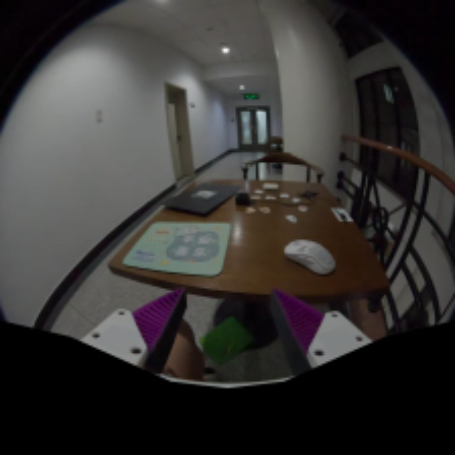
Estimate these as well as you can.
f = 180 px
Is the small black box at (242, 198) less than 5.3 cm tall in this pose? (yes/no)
yes
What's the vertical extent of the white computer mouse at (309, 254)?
Its top is 4.0 cm up.
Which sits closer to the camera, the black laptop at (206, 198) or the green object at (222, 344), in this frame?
That's the black laptop.
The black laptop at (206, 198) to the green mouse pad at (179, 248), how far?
Around 31.6 cm.
